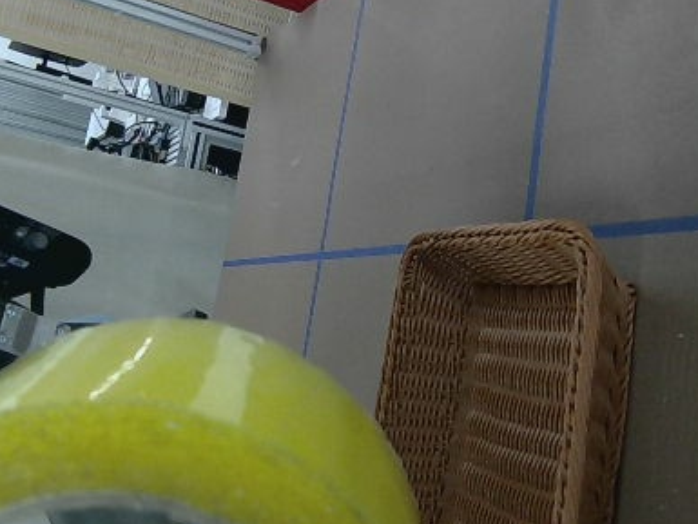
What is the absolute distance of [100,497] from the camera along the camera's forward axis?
0.378 feet

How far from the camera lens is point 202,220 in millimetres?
2062

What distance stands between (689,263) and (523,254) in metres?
0.124

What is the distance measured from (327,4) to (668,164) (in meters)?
0.765

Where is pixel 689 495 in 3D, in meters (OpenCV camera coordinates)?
(0.204, 0.139, 0.518)

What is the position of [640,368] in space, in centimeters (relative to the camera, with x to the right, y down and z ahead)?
(19.4, 7.1, 56.9)

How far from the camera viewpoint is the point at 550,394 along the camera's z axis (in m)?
0.630

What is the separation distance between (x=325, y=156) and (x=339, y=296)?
0.720 ft

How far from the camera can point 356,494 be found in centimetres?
11.8

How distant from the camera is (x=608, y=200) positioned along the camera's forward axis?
62.2 cm

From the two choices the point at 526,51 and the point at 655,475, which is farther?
the point at 526,51

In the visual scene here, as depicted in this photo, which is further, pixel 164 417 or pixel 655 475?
pixel 655 475

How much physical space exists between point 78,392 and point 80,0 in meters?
1.357

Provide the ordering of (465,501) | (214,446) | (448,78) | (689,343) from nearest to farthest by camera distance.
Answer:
(214,446)
(689,343)
(465,501)
(448,78)

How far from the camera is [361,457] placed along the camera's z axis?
13.2 centimetres

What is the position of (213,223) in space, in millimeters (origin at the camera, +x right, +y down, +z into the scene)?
(-339, -95, 2073)

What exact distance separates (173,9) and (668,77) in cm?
99.6

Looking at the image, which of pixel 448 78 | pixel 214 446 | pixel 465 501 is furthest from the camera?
pixel 448 78

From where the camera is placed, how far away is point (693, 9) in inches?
22.65

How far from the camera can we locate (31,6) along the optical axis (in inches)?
71.23

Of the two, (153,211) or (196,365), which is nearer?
(196,365)

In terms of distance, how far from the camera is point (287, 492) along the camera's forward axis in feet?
0.370

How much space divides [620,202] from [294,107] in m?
0.744
